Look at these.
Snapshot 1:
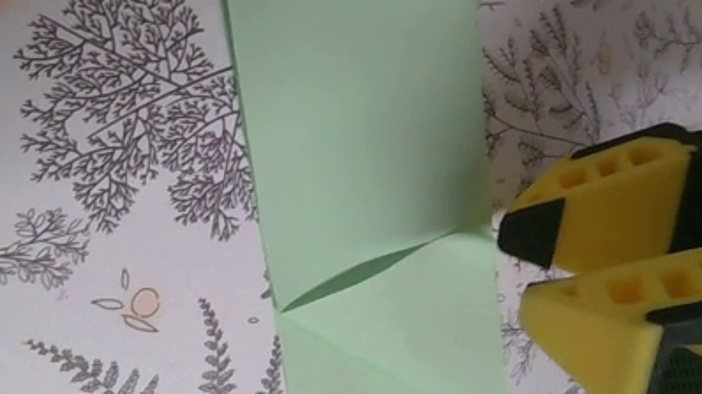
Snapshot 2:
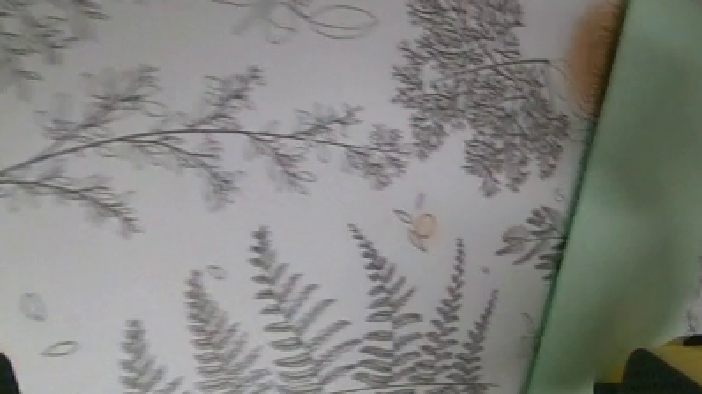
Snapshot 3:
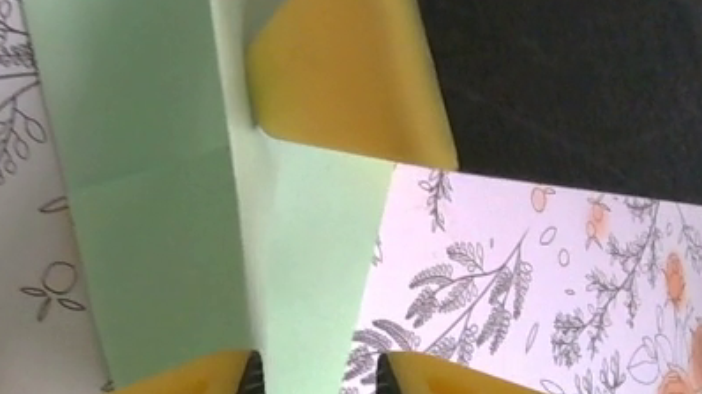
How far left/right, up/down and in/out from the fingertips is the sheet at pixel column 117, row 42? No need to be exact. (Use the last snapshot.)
left: 0.04 m, up: 0.03 m, forward: 0.06 m
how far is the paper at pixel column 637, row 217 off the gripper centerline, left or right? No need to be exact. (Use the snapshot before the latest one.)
right: 0.13 m
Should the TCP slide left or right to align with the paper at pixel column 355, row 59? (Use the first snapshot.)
right
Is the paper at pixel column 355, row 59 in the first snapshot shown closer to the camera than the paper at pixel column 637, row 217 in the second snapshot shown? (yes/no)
yes
